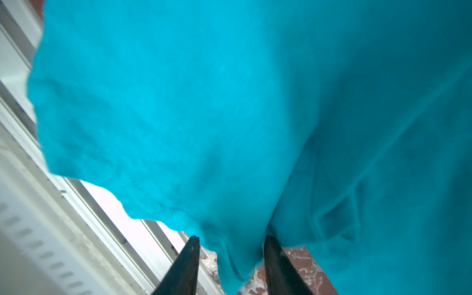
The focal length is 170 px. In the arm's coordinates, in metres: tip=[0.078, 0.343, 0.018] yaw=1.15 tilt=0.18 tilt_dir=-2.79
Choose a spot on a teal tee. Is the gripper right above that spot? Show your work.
Teal tee: pixel (230, 102)
Going straight down, the gripper lands at: (228, 241)
Error right in the picture: about 0.000 m
Error up in the picture: about 0.072 m
Picture right, in the arm's axes = (cos(yaw), sin(yaw)) = (cos(1.15), sin(1.15)) = (0.408, 0.913)
Picture up, in the arm's axes = (-sin(yaw), cos(yaw)) = (-0.913, 0.408)
Move = error right * picture right + error up * picture up = 0.000 * (0.408, 0.913) + 0.072 * (-0.913, 0.408) = (-0.066, 0.029) m
Goal = tip + move = (0.078, 0.343) + (-0.066, 0.029) = (0.012, 0.372) m
Length of the move = sqrt((-0.066)^2 + 0.029^2) = 0.072 m
Lined up (within 0.02 m)? 0.072 >= 0.02, so no
